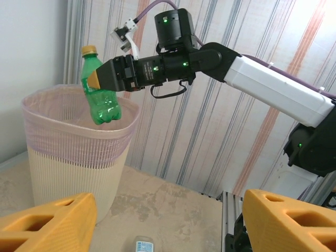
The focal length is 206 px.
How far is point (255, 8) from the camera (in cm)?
61.6
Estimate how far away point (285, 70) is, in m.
0.643
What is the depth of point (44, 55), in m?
0.762
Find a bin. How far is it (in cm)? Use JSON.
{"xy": [79, 152], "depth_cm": 42.4}
